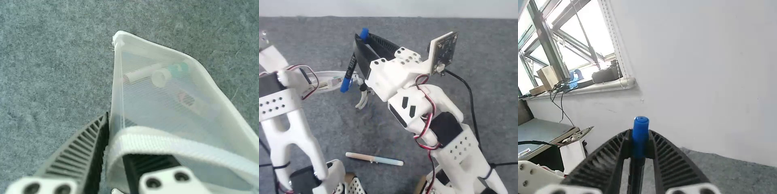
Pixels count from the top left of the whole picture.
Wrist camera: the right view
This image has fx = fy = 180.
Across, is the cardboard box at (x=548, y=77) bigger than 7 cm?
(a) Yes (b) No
(a)
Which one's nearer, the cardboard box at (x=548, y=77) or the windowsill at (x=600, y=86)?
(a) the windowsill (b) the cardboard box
(a)
